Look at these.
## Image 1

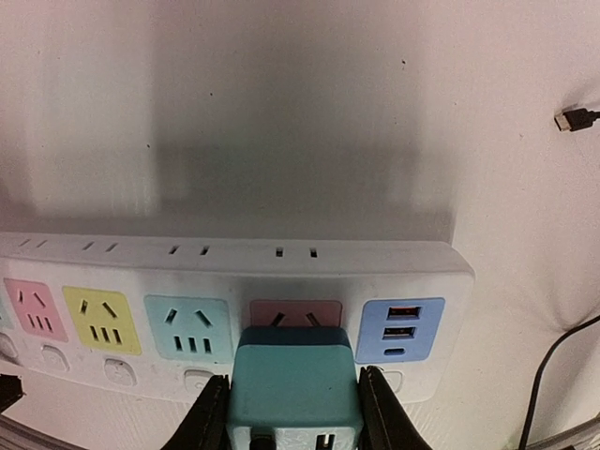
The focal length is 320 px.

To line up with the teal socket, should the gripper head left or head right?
Left

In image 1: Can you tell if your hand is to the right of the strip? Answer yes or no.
Yes

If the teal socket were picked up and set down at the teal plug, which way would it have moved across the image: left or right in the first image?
Right

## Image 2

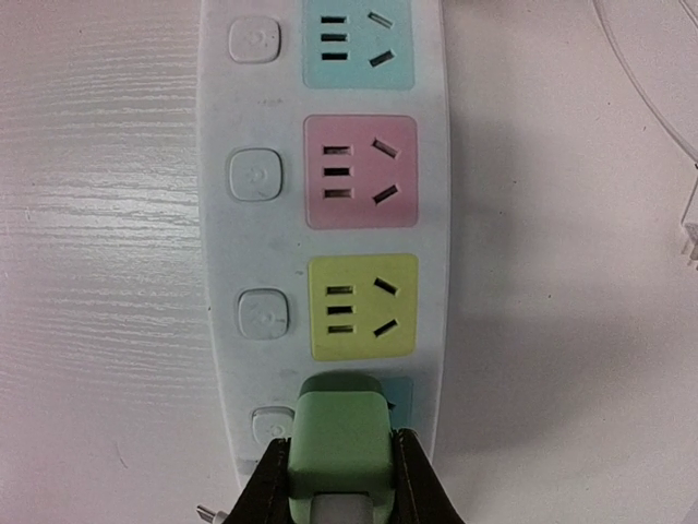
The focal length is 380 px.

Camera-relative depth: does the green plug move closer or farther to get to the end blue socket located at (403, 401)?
Farther

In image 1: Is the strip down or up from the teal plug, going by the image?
Up

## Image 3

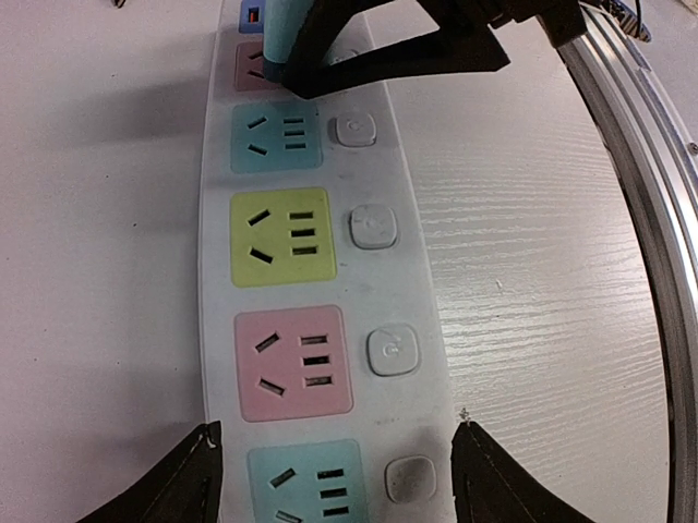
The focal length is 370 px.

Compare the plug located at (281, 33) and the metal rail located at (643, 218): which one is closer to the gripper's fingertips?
The plug

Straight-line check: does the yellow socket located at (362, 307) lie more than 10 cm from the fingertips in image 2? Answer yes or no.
No

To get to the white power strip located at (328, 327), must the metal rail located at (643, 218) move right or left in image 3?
Left

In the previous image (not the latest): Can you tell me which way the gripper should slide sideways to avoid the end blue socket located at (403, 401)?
Left

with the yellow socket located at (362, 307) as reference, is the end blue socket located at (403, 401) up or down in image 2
Down

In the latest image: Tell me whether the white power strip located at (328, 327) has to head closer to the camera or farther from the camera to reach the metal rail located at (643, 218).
Farther

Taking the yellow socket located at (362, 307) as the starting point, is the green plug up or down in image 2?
Down

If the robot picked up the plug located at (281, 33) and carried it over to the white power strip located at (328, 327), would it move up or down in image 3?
Down

